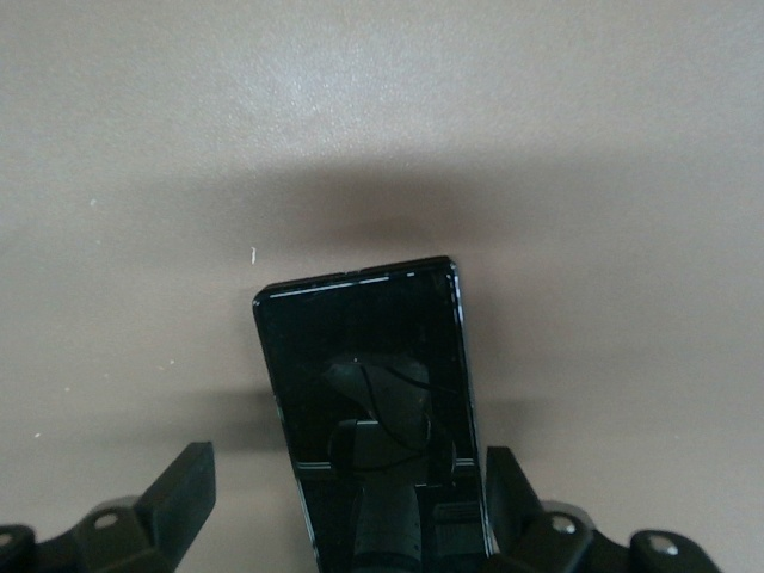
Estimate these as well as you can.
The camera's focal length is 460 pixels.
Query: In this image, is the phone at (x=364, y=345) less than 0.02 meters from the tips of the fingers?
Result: No.
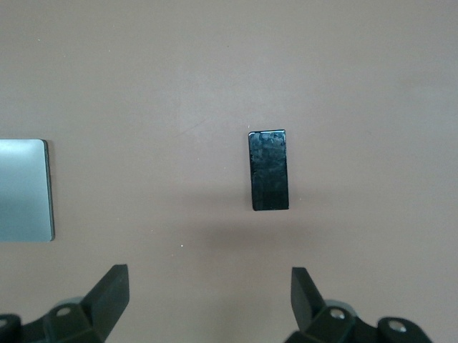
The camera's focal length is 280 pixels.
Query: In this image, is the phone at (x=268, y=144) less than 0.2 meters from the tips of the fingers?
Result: No.
